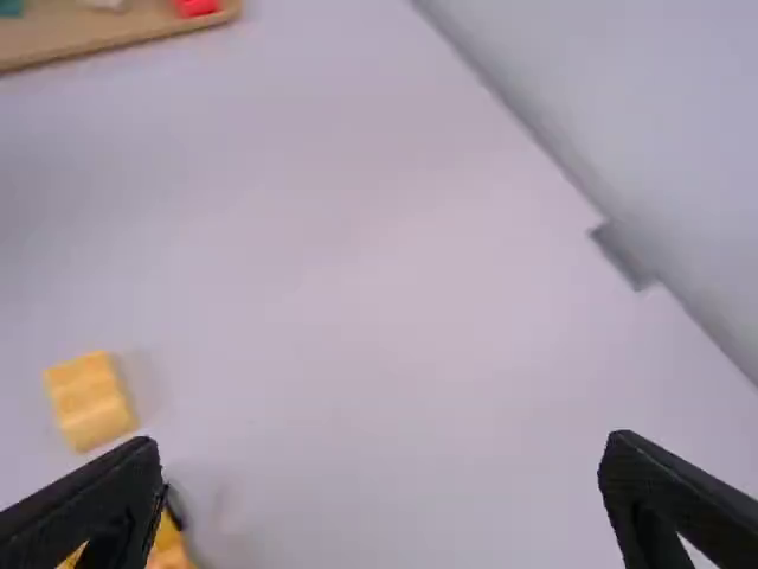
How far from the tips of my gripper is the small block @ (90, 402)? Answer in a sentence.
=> The small block @ (90, 402) is located 21.9 centimeters from the end effector's fingertips.
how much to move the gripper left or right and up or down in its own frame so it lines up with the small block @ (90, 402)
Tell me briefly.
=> Move 15.7 centimeters to the left and 8.9 centimeters down.
